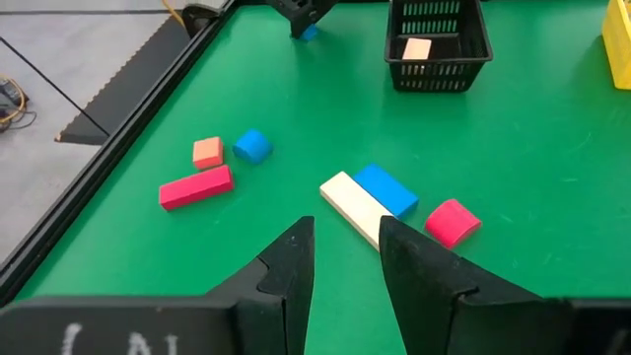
Query: If the cream bar at column 351, row 205 marks the destination, how far should the blue bar at column 386, row 189 travel left/right, up/down and forward/back as the camera sees it?
A) right by 34 mm, down by 14 mm, back by 7 mm
B) left by 34 mm, down by 14 mm, back by 7 mm
Result: B
Query: Would the blue bar at column 386, row 189 turn out too wide for fingers spreading to 16 mm?
A) No
B) Yes
Result: B
